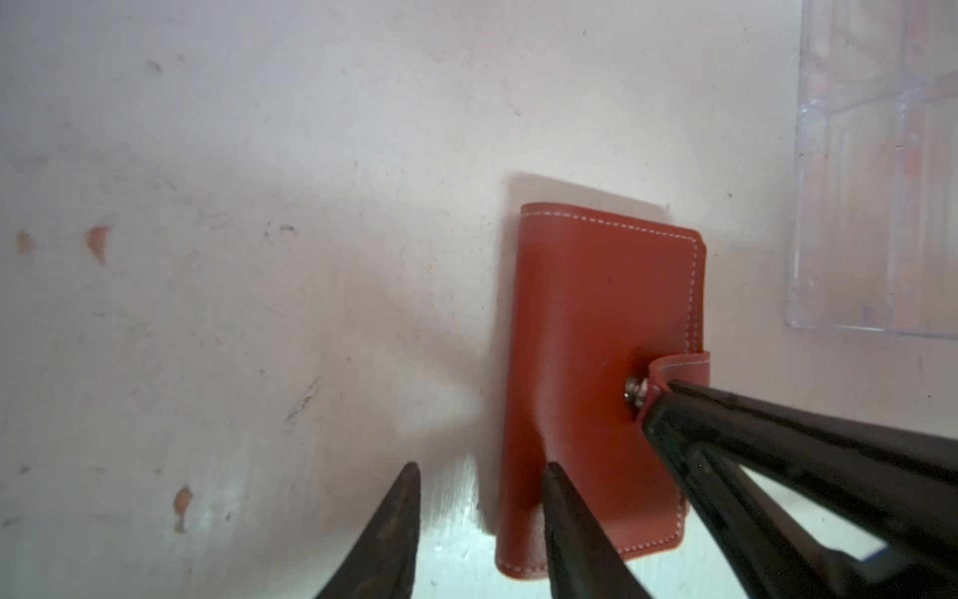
**Is the stand @ column 875, row 207 at a distance of less than 46 cm from the tips of the gripper fingers?
Options: No | Yes**
Yes

**How far are the fingers' ends from the shiny metal snap @ column 633, row 389?
Options: 3.2 cm | 5.9 cm**
5.9 cm

